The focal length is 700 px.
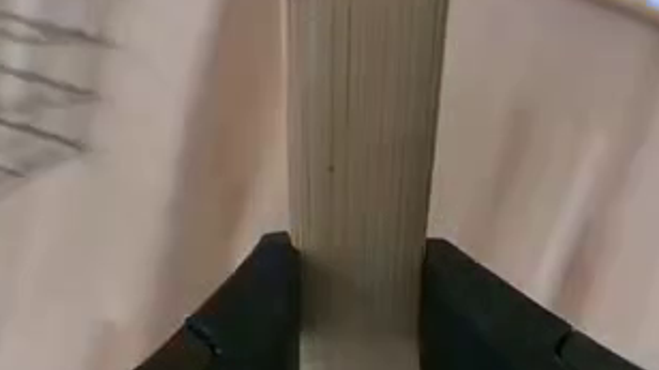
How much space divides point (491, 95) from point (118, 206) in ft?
0.593

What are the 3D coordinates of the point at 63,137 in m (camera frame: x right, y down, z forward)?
(-0.131, -0.023, 0.333)

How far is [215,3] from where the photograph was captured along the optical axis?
309 mm

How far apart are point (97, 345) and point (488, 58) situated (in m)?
0.233

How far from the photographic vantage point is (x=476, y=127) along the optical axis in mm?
293

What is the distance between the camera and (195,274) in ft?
1.078

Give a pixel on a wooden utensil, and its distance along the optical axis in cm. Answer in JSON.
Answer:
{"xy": [366, 22], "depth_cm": 8.6}

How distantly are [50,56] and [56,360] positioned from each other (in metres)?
0.154

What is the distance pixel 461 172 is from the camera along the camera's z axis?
297 millimetres

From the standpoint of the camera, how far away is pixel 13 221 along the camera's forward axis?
0.345 m

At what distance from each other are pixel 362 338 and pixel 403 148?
31 mm

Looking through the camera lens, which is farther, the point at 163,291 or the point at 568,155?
the point at 163,291

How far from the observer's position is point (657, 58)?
0.275 metres

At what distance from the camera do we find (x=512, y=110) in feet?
0.949

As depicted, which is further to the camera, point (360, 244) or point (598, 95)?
point (598, 95)

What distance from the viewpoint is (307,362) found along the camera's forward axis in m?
0.107

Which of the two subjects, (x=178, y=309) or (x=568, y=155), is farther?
(x=178, y=309)

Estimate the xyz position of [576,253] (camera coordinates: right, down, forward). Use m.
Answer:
(0.101, 0.028, 0.292)
